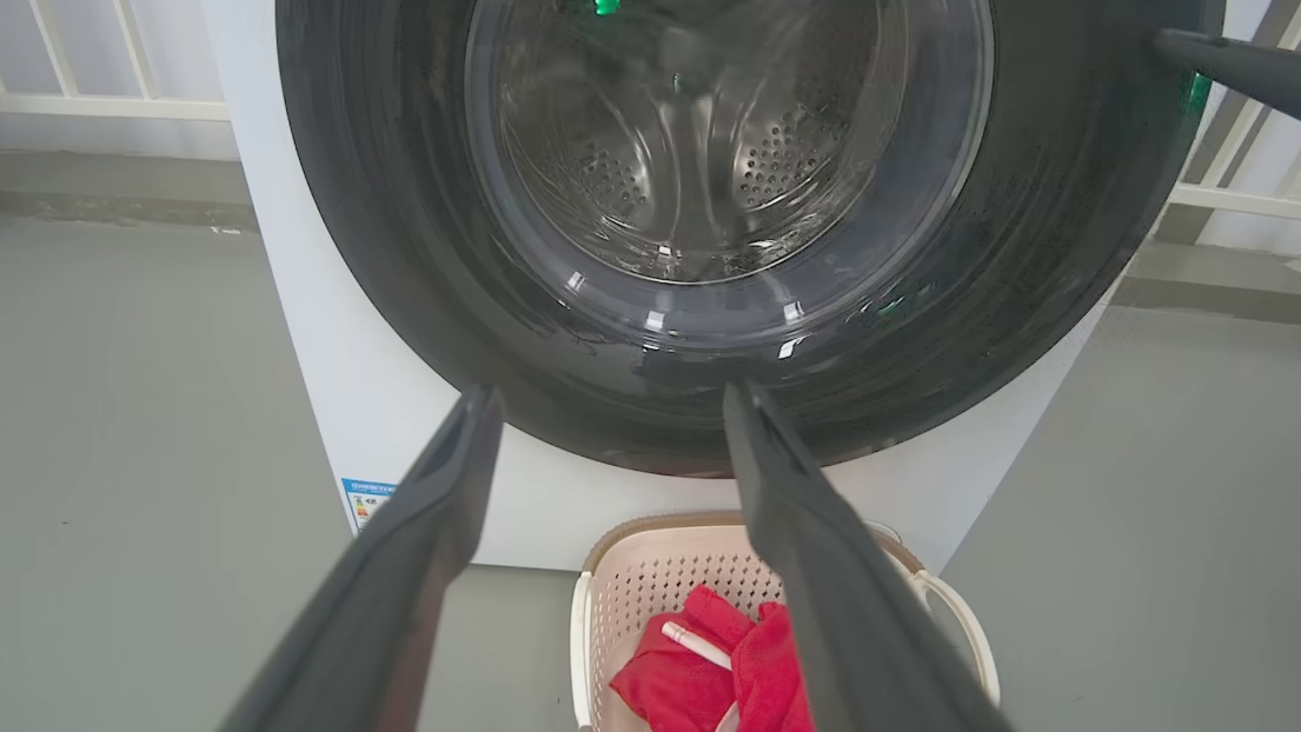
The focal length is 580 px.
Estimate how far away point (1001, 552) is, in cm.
62.2
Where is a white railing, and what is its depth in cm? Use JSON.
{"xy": [40, 104], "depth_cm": 100.9}
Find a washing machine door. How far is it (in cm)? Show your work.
Position in the image: (1046, 248)
Endpoints: (310, 186), (1172, 186)
Size in pixels = 1172 − 310 = 862 px
True size ≈ 46.4 cm
Distance from the camera = focal length × true size / size in pixels = 580 × 46.4 / 862 = 31.2 cm
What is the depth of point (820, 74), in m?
0.331
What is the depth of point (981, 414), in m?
0.436
